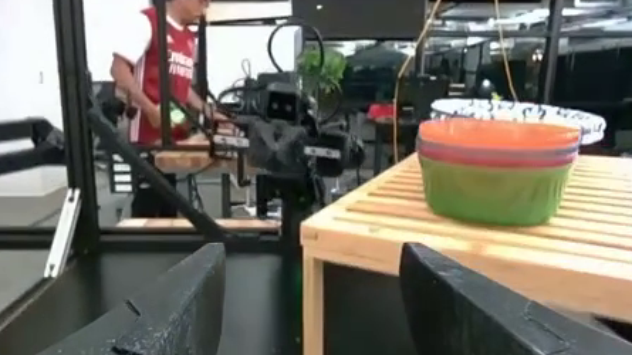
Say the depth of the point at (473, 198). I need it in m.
0.354 meters
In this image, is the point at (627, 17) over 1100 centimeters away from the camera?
Nope
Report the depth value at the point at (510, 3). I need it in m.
5.182 meters
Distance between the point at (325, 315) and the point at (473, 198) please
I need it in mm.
284 millimeters
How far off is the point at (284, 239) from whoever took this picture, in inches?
30.8 inches
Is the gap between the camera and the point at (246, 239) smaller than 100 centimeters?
Yep
